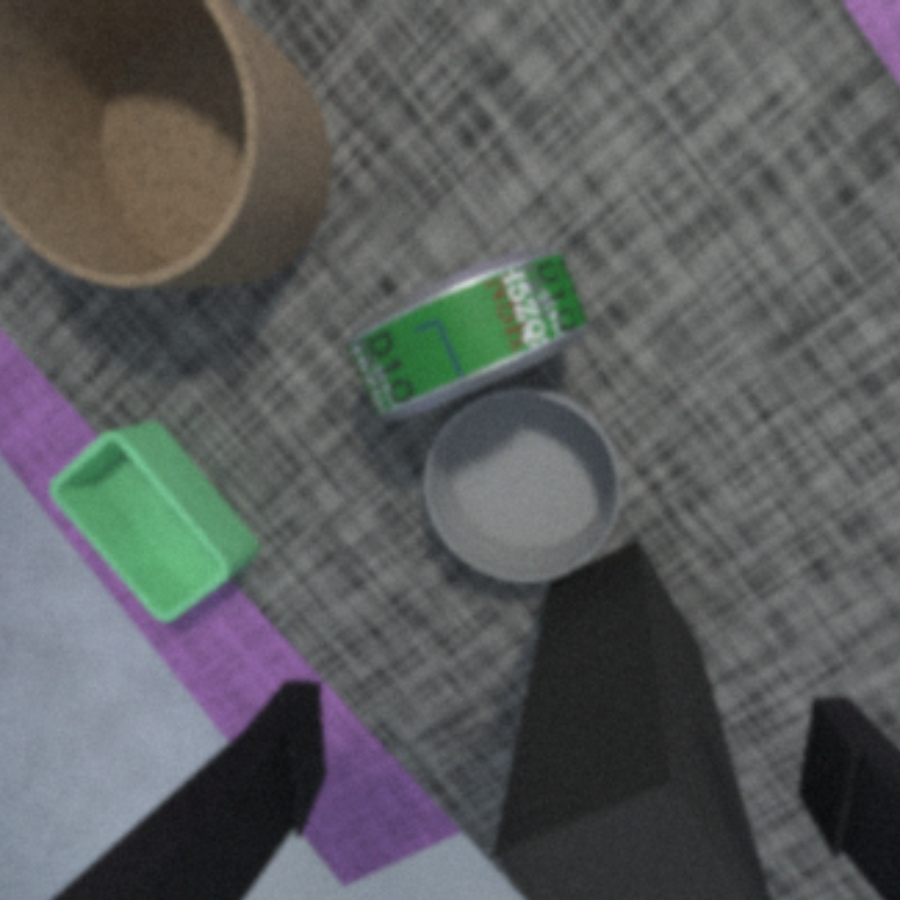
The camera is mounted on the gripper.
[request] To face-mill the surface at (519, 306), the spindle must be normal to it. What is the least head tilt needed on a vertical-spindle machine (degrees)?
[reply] Approximately 37°
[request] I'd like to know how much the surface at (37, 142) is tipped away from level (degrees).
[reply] Approximately 89°
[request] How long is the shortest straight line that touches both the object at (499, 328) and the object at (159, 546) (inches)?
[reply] Approximately 4.3 in
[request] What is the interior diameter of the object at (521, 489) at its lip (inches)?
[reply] Approximately 3.0 in
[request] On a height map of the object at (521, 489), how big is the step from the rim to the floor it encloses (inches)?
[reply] Approximately 1.2 in
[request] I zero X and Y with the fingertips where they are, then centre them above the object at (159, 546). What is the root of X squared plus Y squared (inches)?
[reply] Approximately 8.0 in
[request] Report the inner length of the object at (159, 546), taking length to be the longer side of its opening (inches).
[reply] Approximately 3.0 in
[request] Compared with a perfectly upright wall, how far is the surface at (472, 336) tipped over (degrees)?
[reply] Approximately 77°
